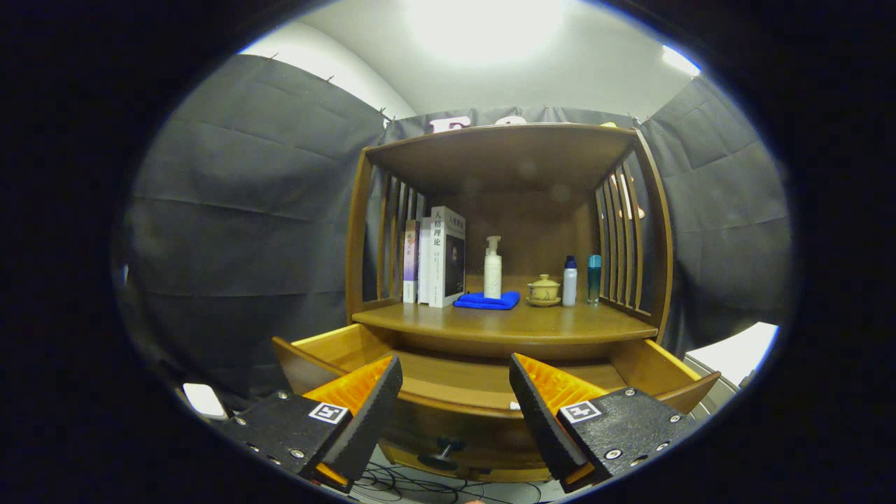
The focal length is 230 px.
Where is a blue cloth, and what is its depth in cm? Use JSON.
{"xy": [474, 299], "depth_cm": 52.2}
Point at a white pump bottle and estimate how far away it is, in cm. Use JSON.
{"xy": [493, 260], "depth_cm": 55.8}
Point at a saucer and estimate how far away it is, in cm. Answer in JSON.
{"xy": [533, 302], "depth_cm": 50.7}
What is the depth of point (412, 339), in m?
0.48
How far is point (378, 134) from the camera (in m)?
1.31
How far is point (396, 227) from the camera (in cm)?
54.0
